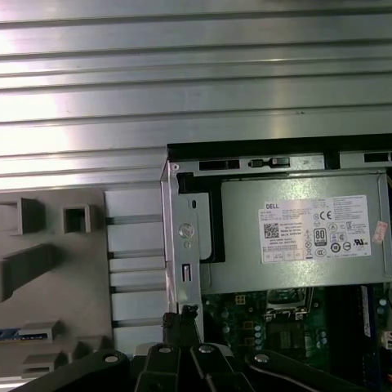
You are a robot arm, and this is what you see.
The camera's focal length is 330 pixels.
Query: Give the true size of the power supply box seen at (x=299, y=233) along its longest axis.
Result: It's about 0.112 m long.
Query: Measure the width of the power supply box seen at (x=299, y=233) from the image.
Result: 0.076 m
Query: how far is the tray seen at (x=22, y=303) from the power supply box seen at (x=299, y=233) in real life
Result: Around 0.306 m, point to point.
